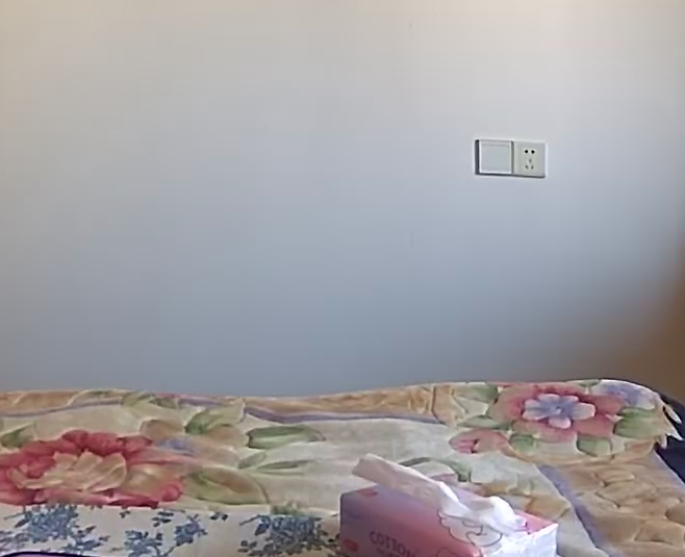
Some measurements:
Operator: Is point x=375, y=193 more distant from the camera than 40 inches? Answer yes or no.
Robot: Yes
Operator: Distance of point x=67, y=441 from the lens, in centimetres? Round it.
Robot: About 96 centimetres
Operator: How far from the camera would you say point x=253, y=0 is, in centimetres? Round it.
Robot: About 181 centimetres
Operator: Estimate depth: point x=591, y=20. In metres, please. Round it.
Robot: About 1.82 metres
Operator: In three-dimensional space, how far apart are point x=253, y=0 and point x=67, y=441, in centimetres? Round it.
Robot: About 125 centimetres
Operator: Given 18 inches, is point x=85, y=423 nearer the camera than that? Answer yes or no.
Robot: No
